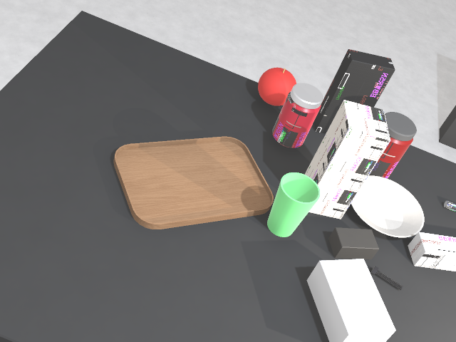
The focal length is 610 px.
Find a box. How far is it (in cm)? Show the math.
Location: (349, 302)
Opposite edges: (319, 313), (377, 292)
Span in pixels = √((377 - 319)² + (313 - 292)²) = 62 px
Physical span ≈ 9.1 cm
Distance = focal length · physical span / span in pixels = 610 · 9.1 / 62 = 89.5 cm
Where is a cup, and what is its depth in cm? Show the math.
Location: (290, 208)
Opposite edges: (284, 237), (304, 174)
Span in pixels = √((304 - 284)² + (237 - 174)²) = 66 px
Physical span ≈ 10.7 cm
Distance = focal length · physical span / span in pixels = 610 · 10.7 / 66 = 98.9 cm
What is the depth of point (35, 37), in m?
2.422
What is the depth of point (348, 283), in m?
0.893
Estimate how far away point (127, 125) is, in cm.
107.7
